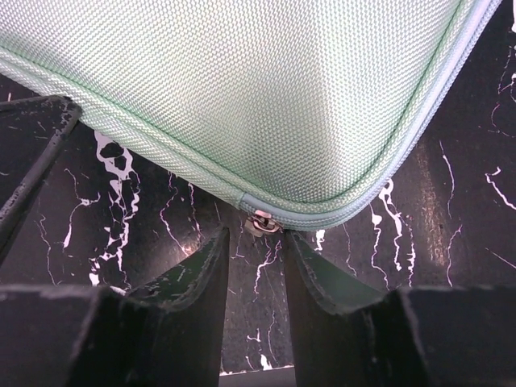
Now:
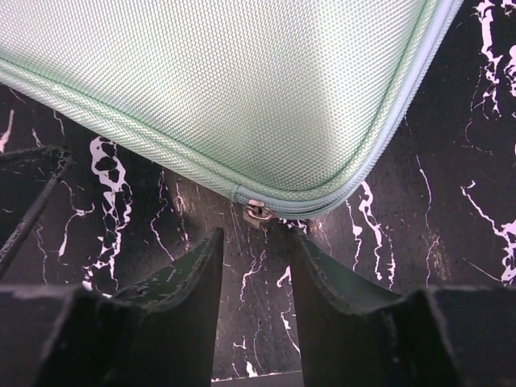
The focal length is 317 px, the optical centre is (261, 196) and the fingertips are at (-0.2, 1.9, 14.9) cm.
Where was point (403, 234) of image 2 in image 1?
[424, 223]
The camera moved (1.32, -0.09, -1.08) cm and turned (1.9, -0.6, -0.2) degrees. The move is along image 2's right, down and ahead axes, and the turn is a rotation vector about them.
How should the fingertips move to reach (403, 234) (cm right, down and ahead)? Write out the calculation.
Match in image 1: (424, 223)
Lens distortion: small
Without the rotation = (424, 223) rotated by (-1.9, 0.6, 0.2) degrees = (429, 234)
Parallax in x = 429 - 403 = 26 px
Pixels from centre = 429 - 261 = 168 px
Depth = (focal length * move right - pixels from centre * move ahead) / parallax = (317 * 1.32 - 168 * (-1.08)) / 26 = (418.44 - (-181.44)) / 26 = 599.88 / 26 = 23.1 cm
Right of the camera = (x - centre x) * depth / focal length = (403 - 261) * 23.1 / 317 = 10.3 cm
Down from the camera = (y - centre y) * depth / focal length = (234 - 196) * 23.1 / 317 = 2.8 cm
Offset = (right, down, depth) - fingertips = (10.3, 2.8, 23.1) - (-0.2, 1.9, 14.9) = (10.5, 0.9, 8.2) cm
If I closed now, would that point be between the fingertips? no
